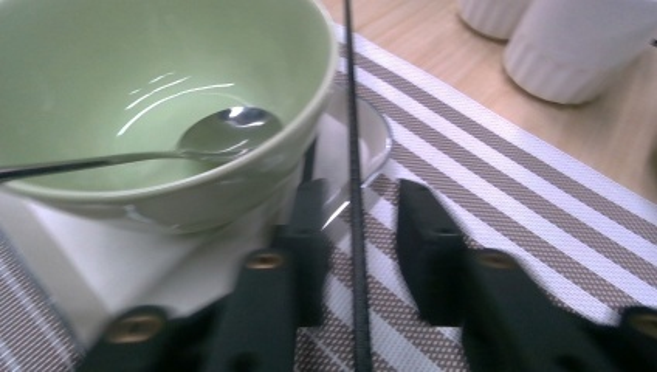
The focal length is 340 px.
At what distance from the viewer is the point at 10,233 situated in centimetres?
14.3

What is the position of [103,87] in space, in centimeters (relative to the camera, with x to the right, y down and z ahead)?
(-9.9, -4.3, 14.6)

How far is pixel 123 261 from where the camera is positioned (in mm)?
139

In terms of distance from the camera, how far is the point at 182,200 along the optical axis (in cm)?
8.9

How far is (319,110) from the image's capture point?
10.7 centimetres

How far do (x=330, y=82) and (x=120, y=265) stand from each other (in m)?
0.114

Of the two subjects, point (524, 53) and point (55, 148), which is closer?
point (55, 148)

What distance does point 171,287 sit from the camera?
5.33 inches

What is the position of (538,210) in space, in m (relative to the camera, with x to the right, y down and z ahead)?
(0.104, 0.012, 0.166)

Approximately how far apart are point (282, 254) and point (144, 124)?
12.4 centimetres

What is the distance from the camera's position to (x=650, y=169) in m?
0.185

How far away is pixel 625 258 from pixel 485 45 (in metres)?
0.157

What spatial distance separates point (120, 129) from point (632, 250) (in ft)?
0.801

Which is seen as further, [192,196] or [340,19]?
[340,19]

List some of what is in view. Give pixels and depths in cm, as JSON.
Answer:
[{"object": "thin black chopstick", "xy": [354, 192], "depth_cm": 15.7}, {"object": "steel spoon", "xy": [217, 135], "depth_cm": 15.1}]

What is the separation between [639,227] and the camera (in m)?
0.164

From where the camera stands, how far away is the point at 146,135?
0.158 m

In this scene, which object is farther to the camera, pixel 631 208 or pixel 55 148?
pixel 631 208
